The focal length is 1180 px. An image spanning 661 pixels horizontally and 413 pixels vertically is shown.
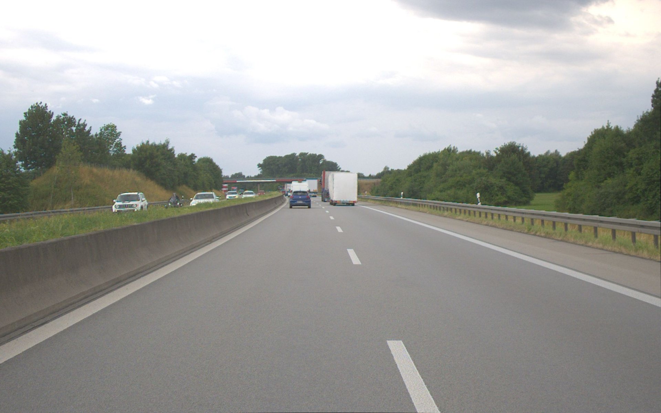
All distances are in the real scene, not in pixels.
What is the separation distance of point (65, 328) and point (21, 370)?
276cm

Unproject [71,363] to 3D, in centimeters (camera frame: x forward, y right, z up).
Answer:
(1008, -219, -137)

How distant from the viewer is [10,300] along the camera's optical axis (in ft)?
41.2

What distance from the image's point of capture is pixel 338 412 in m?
7.97

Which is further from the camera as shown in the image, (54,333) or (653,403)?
(54,333)

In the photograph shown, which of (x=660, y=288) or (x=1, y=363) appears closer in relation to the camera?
(x=1, y=363)

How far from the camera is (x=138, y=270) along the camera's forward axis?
19.8m

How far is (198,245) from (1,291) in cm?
1625

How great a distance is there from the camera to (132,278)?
19.2m

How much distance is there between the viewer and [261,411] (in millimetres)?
8006

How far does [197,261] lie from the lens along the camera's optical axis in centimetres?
2388

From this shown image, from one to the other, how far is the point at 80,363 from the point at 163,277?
940 cm

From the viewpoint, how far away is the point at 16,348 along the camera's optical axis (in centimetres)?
1108

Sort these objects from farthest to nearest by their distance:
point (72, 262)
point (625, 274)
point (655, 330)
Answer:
point (625, 274), point (72, 262), point (655, 330)

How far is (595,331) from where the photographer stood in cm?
1235

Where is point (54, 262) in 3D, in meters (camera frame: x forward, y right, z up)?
(14.83, -3.45, -0.75)

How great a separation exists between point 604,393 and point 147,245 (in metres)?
14.5

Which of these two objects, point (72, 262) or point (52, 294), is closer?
point (52, 294)

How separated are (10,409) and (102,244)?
9.82 metres

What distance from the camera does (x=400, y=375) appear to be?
947cm

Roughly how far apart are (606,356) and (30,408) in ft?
17.0

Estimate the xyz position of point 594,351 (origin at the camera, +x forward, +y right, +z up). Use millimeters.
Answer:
(10910, 2462, -1371)

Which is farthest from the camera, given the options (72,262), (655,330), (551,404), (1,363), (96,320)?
(72,262)
